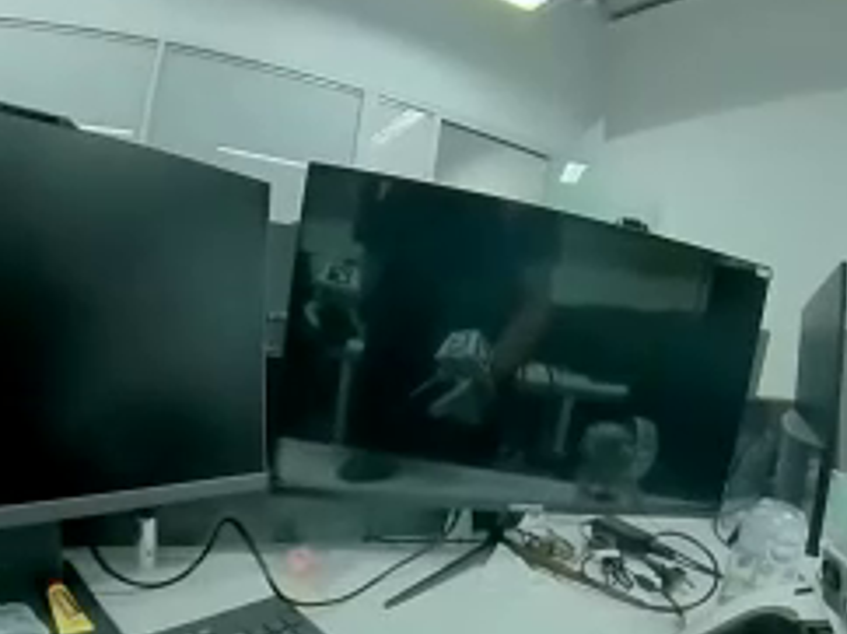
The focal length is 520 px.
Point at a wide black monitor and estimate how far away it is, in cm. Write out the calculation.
Position in the image: (477, 348)
Edges: (500, 505), (541, 206)
Size in the image = √((541 - 500)² + (505 - 206)²) = 302 px
Actual size ≈ 35.8 cm
Distance from the camera = focal length × actual size / size in the image = 520 × 35.8 / 302 = 61.6 cm
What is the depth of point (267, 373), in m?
0.552
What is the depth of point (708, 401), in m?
0.675
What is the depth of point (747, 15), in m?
2.616
